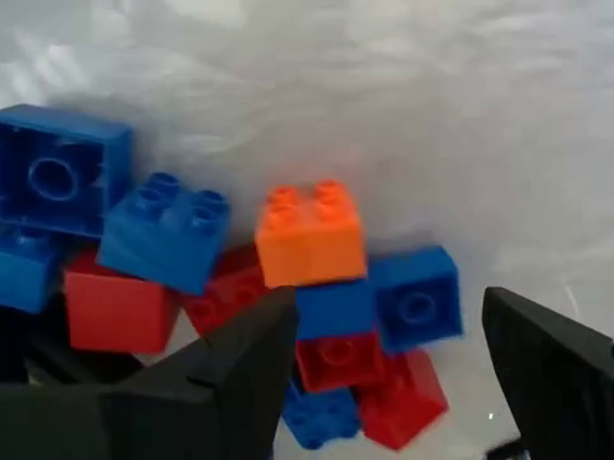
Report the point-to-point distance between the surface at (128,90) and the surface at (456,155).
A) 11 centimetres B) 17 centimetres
A
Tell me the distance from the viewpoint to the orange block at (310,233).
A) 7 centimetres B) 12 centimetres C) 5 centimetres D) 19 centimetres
B
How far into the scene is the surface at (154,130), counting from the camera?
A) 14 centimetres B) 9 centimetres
A
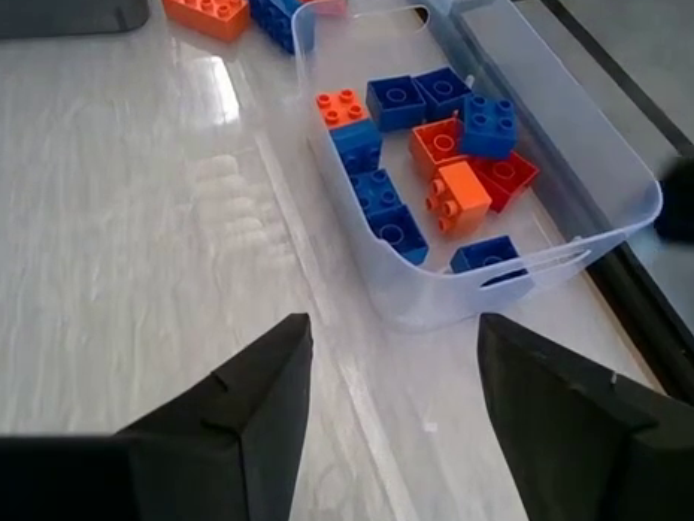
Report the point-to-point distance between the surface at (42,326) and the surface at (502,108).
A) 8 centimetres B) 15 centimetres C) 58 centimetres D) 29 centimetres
D
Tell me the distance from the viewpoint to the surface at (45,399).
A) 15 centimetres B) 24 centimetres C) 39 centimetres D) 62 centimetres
B
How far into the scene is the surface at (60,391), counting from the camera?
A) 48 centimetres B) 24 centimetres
B
